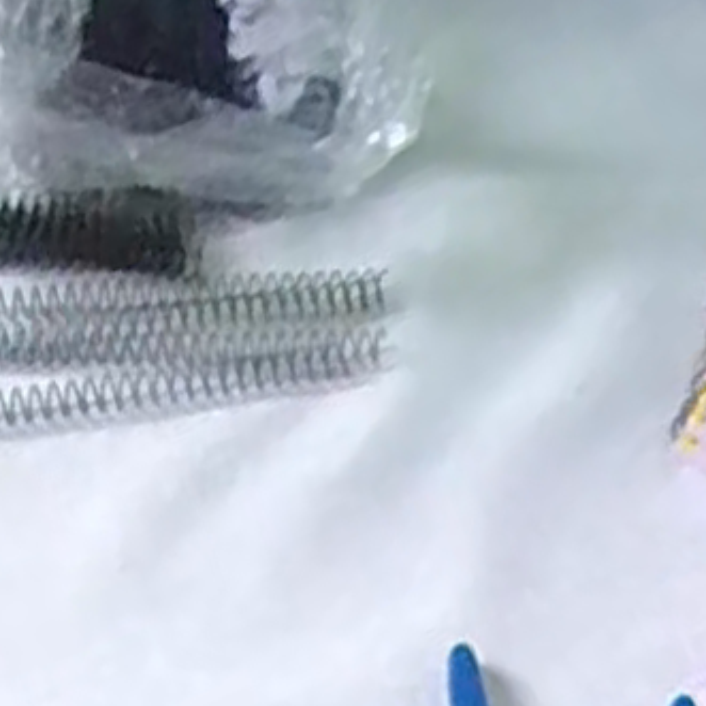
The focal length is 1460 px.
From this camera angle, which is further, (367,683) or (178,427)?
(178,427)

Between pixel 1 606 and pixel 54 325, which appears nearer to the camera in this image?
pixel 1 606

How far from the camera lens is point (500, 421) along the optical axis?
522mm

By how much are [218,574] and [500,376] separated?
0.436 ft

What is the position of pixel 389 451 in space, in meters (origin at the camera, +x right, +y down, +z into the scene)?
(0.012, 0.034, 0.505)

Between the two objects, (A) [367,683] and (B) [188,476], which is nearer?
(A) [367,683]

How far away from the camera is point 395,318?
55.7 cm

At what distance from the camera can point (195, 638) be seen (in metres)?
0.453

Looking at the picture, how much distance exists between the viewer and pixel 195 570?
0.472 meters

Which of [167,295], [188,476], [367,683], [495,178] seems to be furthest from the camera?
[495,178]

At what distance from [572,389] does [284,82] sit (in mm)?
176

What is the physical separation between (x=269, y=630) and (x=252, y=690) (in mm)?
22

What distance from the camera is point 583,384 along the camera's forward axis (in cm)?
54.1

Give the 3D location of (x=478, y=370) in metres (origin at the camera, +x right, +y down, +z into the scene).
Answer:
(0.046, 0.006, 0.537)

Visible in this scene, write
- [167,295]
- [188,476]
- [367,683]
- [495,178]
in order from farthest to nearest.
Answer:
[495,178]
[167,295]
[188,476]
[367,683]

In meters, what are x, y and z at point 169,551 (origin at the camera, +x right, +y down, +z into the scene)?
(-0.059, 0.064, 0.474)

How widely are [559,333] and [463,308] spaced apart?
3.7 centimetres

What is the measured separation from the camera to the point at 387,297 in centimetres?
56.4

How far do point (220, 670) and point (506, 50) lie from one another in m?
0.412

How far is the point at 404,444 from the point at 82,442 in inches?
4.38

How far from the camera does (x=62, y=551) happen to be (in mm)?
469

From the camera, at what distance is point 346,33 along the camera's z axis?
58.1 centimetres

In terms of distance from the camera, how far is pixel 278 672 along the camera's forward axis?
443 mm
